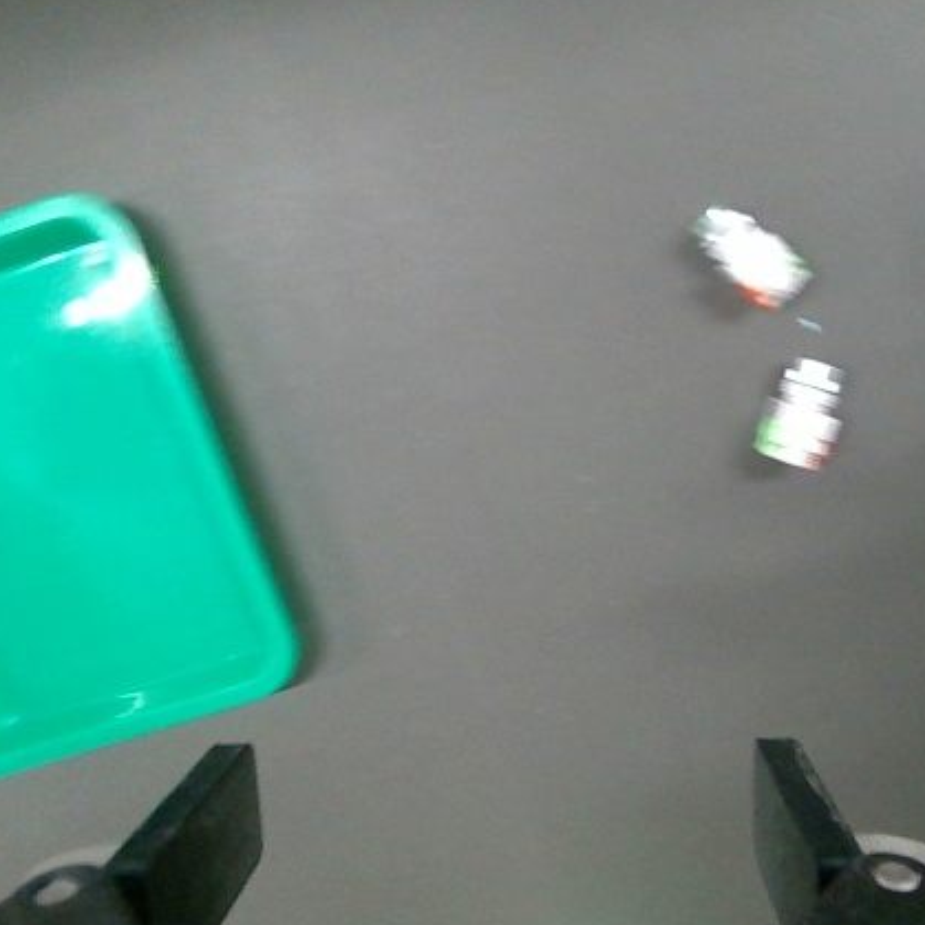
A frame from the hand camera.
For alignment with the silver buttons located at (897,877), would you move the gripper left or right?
Looks like right.
